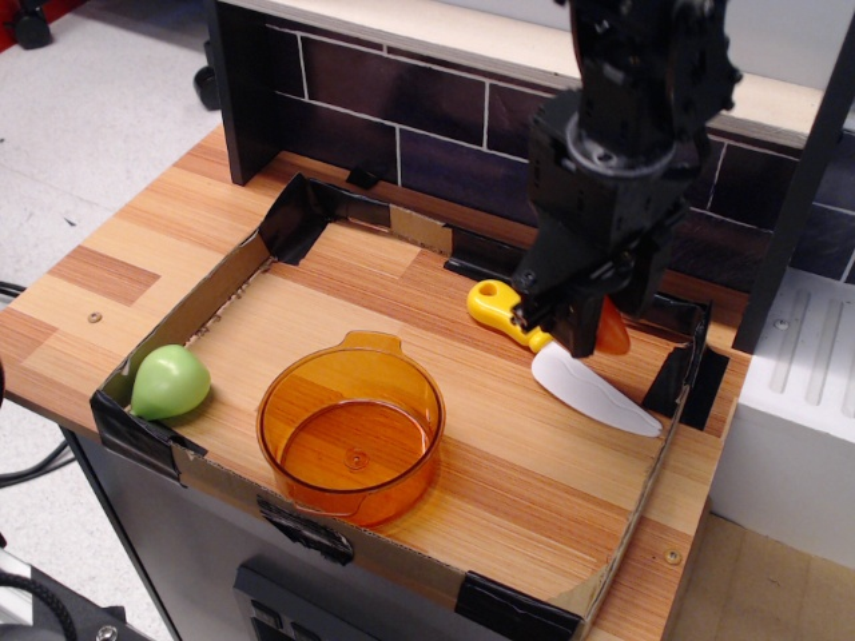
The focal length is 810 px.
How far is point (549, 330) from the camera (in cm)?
37.6
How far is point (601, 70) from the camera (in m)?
0.275
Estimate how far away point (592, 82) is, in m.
0.282
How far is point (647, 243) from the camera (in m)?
0.351
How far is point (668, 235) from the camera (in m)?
0.350
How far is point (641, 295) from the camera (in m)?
0.372
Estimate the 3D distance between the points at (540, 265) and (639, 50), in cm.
8.8
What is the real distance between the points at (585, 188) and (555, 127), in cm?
2.6
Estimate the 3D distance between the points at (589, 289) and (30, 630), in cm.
23.5
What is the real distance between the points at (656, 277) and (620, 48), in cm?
12.2
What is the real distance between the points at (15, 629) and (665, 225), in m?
0.289
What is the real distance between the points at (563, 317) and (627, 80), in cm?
10.8
